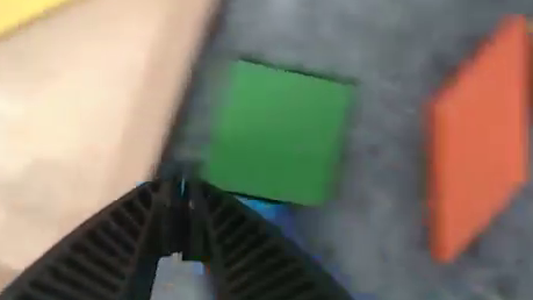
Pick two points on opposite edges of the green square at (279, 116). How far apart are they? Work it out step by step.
True size ≈ 3.6 cm
Endpoints: (262, 199), (289, 69)
Apparent size = sqrt((289 - 262)^2 + (199 - 69)^2) = 133 px
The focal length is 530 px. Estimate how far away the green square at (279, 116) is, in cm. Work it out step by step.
Distance from the camera = focal length * true size / apparent size = 530 * 3.6 / 133 = 14.3 cm
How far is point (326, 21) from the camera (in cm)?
15.0
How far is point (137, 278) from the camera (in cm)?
9.5
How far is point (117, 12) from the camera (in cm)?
13.8
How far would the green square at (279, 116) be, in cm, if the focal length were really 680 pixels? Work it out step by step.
Distance from the camera = focal length * true size / apparent size = 680 * 3.6 / 133 = 18.4 cm
